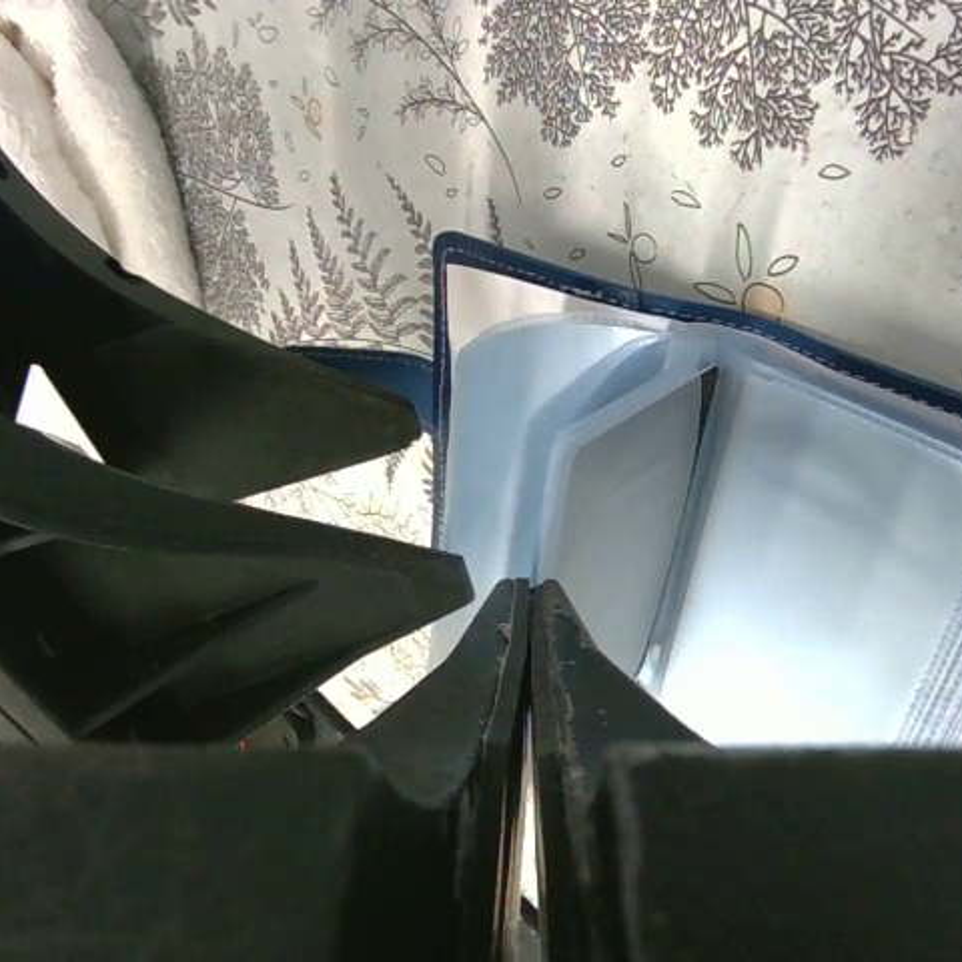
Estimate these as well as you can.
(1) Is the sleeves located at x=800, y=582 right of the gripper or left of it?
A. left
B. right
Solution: B
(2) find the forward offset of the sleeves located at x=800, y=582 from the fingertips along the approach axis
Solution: 2.0 centimetres
